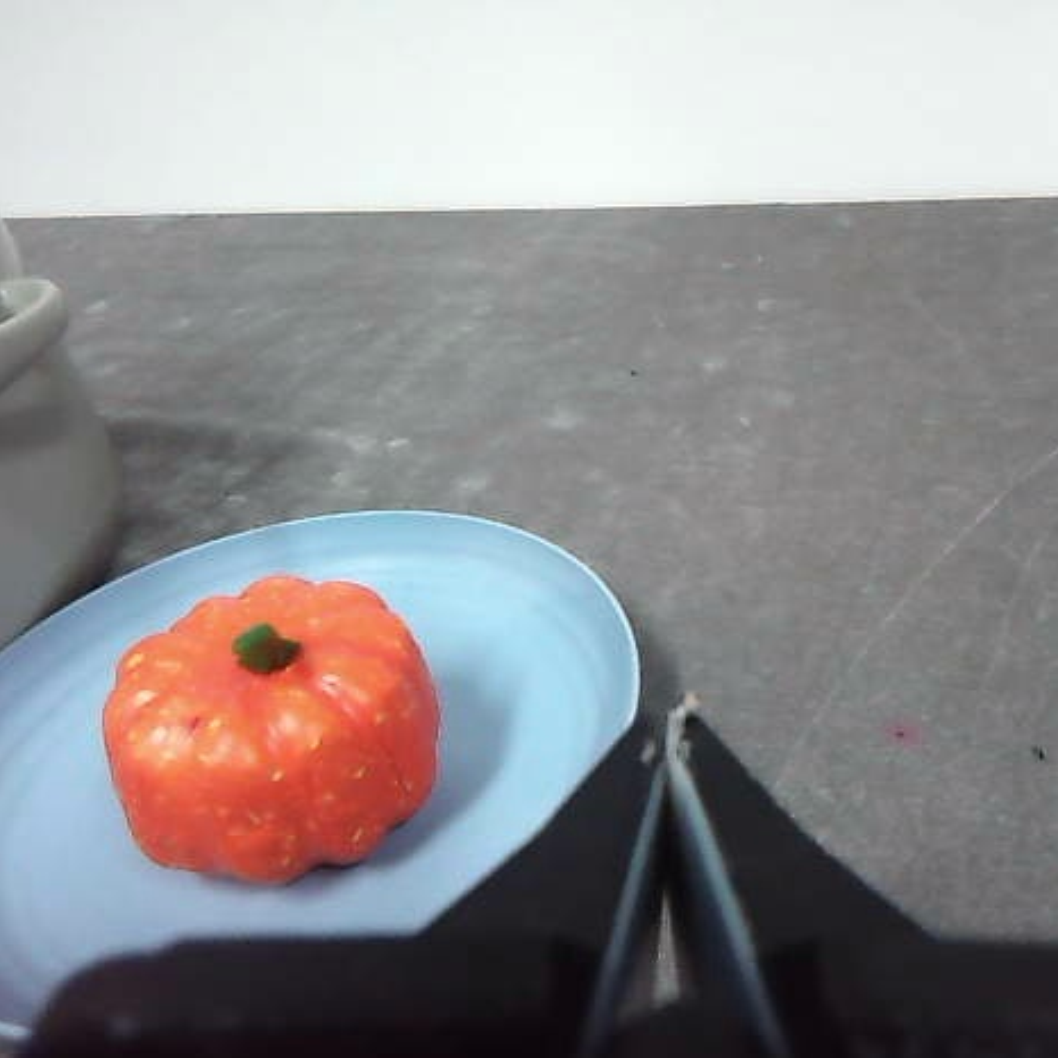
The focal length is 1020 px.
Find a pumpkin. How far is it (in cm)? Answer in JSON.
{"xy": [273, 720], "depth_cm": 23.6}
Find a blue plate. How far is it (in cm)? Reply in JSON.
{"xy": [42, 884], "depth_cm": 26.6}
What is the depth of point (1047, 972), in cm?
5.6
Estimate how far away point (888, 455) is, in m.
0.423
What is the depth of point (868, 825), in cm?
26.7
